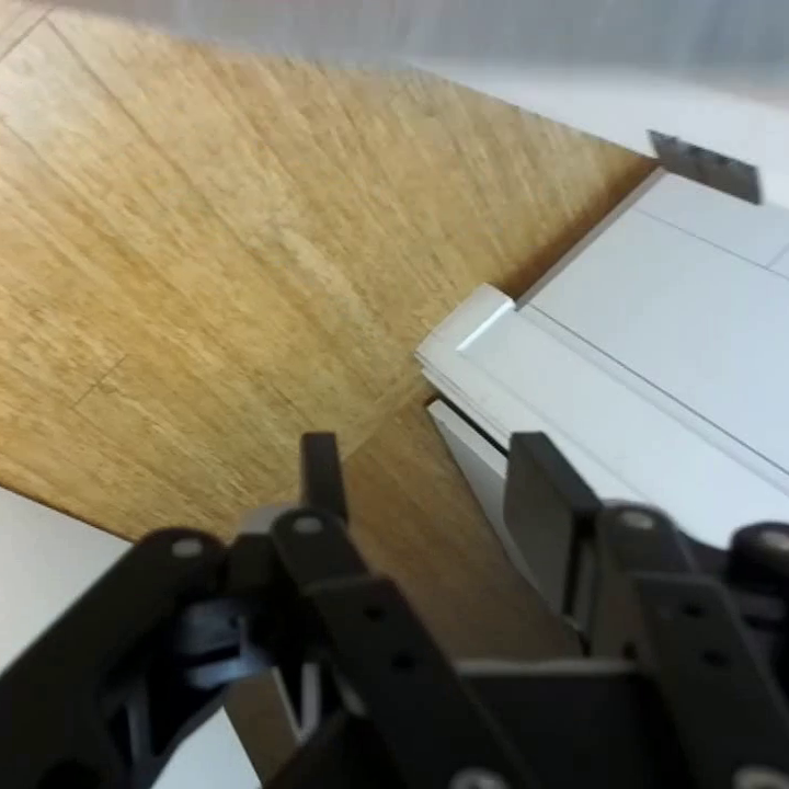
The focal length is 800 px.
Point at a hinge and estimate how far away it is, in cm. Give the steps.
Location: (696, 162)
Edges: (655, 147), (759, 186)
Span in pixels = √((759 − 655)² + (186 − 147)²) = 111 px
Physical span ≈ 5.4 cm
Distance from the camera = focal length × physical span / span in pixels = 800 × 5.4 / 111 = 38.9 cm
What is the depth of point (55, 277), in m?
1.347
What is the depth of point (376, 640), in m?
0.093
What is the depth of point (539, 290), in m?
1.816
